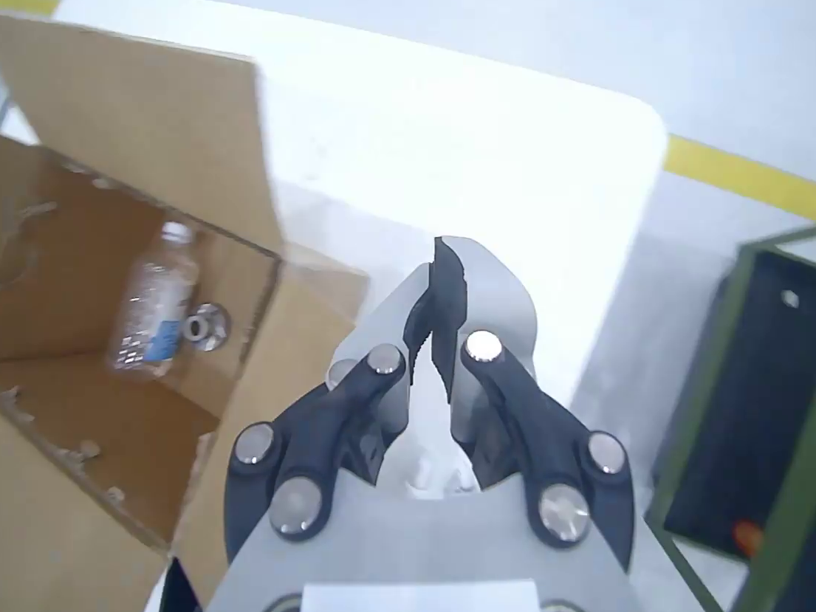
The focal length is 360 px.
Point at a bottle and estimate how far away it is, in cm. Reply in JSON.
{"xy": [164, 277], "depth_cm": 39.5}
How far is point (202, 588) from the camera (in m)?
0.22
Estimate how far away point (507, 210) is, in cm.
37.1
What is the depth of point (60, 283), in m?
0.36
